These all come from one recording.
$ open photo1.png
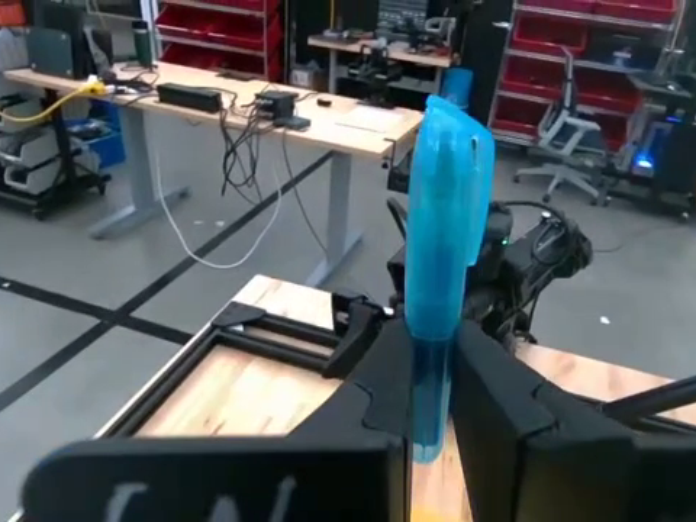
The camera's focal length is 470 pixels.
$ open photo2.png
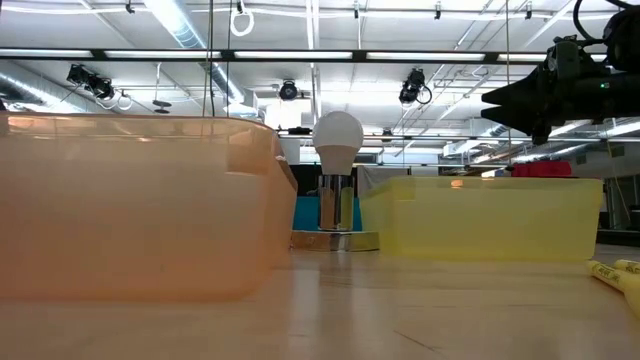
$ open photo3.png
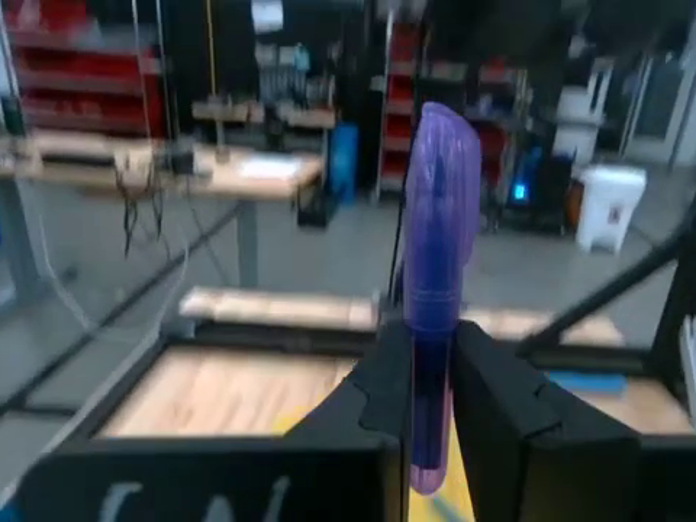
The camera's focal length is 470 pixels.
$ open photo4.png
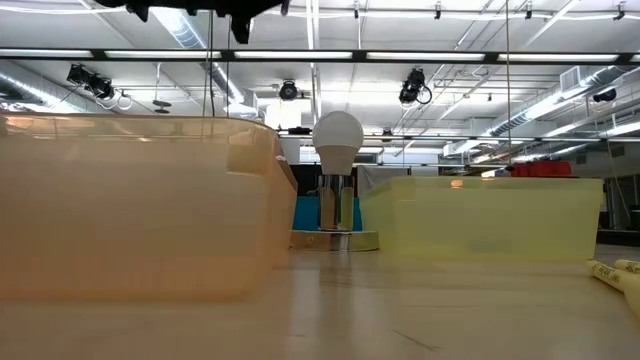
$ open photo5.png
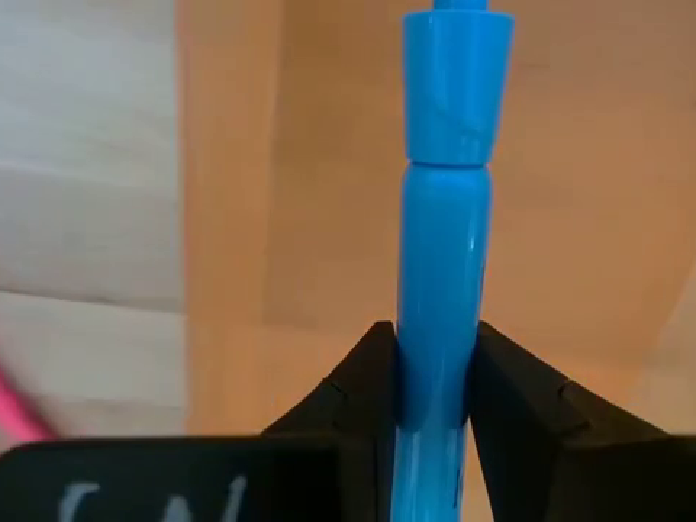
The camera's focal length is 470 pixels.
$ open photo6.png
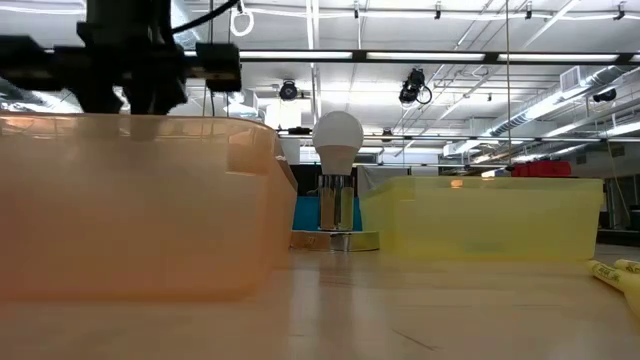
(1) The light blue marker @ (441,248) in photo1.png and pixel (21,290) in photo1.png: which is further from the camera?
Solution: Comparing how far the light blue marker @ (441,248) in photo1.png and pixel (21,290) in photo1.png are from the camera, the farther is pixel (21,290) in photo1.png.
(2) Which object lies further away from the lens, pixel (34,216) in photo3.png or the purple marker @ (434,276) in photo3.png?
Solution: Of pixel (34,216) in photo3.png and the purple marker @ (434,276) in photo3.png, the camera is farther from pixel (34,216) in photo3.png.
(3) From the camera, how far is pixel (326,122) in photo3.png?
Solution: Pixel (326,122) in photo3.png sits 14.7 feet from the camera.
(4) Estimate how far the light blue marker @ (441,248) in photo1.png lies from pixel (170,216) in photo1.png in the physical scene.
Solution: The distance separating pixel (170,216) in photo1.png and the light blue marker @ (441,248) in photo1.png is roughly 10.0 feet.
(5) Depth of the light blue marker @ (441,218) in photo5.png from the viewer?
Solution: The photo places the light blue marker @ (441,218) in photo5.png at a depth of 0.3 feet.
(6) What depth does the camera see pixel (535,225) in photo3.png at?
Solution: Along the camera's viewing axis, pixel (535,225) in photo3.png is 13.4 feet out.
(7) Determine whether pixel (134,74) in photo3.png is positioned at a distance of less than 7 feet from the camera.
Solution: Nope.
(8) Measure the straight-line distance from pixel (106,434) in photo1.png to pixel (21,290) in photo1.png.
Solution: Pixel (106,434) in photo1.png and pixel (21,290) in photo1.png sit about 6.7 feet from each other.
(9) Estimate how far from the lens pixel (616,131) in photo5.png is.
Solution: Measured from the camera, pixel (616,131) in photo5.png is 0.5 feet away.
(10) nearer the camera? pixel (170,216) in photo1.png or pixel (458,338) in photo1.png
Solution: Of pixel (170,216) in photo1.png and pixel (458,338) in photo1.png, nearest the camera position is pixel (458,338) in photo1.png.
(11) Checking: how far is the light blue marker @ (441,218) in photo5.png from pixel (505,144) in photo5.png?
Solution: The distance from the light blue marker @ (441,218) in photo5.png to pixel (505,144) in photo5.png is 0.3 feet.
